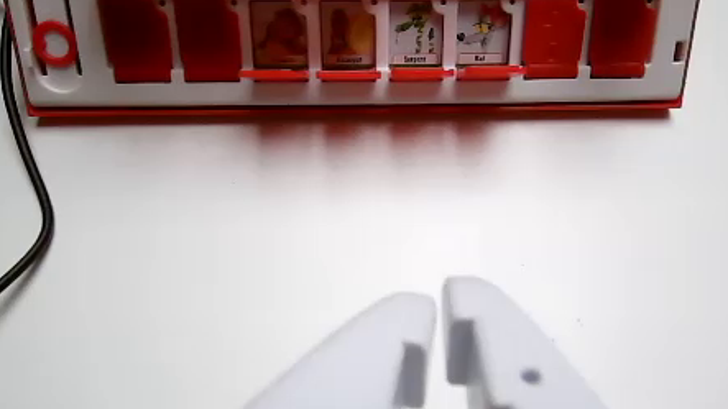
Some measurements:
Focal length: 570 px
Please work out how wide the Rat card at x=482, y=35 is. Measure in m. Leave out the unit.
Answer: 0.023
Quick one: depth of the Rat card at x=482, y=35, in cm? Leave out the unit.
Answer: 26.7
